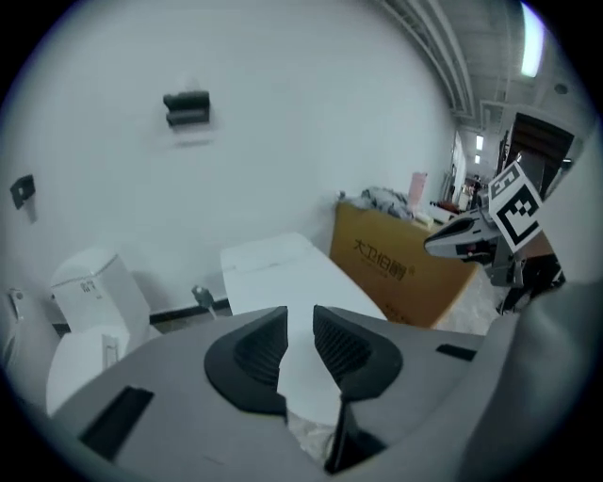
**Which is the more faraway one, pixel column 224, row 125 or pixel column 267, row 163?**
Pixel column 267, row 163 is the farther one.

**Need depth of the lid located at column 282, row 274 from the camera. A rough figure will do.**
I'd estimate 19 in.

**Does pixel column 221, row 312 sit beyond the 81 in mark from the camera? Answer yes or no.**
No

**What's nearer the camera in this picture, pixel column 251, row 249 or pixel column 414, row 166?**
Pixel column 251, row 249, it seems.

**Pixel column 252, row 187 — depth? A rough figure will do.**
About 26 in from the camera.

**At what distance from the camera does pixel column 285, row 144 appear? A rough figure will do.**
25 in, roughly.

